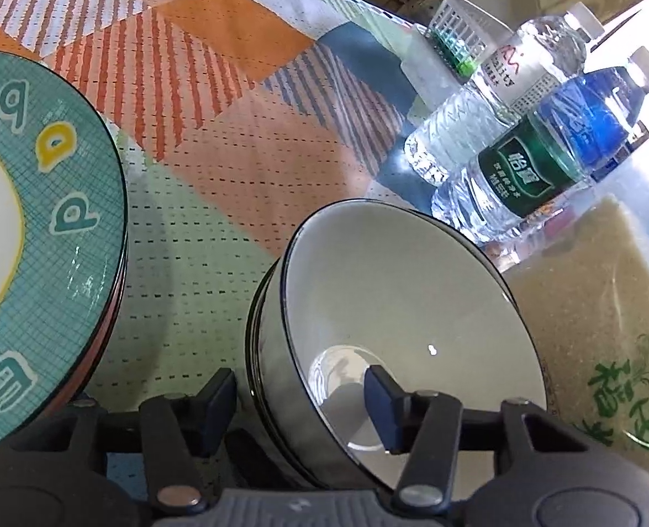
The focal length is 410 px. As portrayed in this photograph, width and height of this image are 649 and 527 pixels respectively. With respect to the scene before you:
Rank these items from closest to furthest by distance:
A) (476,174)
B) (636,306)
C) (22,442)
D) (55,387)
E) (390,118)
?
(22,442)
(55,387)
(636,306)
(476,174)
(390,118)

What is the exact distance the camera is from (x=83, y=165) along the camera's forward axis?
15.4 cm

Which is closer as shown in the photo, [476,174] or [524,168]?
[524,168]

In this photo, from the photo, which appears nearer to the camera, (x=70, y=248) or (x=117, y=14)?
(x=70, y=248)

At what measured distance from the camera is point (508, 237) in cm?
34.9

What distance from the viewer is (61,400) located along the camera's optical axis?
0.110m

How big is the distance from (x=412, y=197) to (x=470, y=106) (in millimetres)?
91

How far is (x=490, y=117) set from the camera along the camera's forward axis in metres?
0.292

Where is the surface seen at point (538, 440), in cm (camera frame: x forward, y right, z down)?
(8.0, 5.0, 4.0)

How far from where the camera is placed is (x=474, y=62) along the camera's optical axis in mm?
376

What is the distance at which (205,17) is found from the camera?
312 millimetres

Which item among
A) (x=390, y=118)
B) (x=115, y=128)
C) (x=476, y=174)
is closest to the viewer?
(x=115, y=128)

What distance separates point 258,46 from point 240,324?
0.255 m

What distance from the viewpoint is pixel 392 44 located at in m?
0.491

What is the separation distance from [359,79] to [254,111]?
6.20 inches

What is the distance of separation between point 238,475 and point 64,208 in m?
0.142

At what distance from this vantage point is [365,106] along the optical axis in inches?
14.63

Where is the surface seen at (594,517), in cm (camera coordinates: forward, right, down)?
(4.7, 4.6, 4.1)

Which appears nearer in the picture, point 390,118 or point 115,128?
point 115,128

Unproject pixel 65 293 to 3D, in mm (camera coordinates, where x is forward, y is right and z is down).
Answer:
(131, -95, 10)

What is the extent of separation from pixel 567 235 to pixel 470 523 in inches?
9.30

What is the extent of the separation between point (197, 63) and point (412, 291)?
234mm

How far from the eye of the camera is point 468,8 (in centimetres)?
40.8
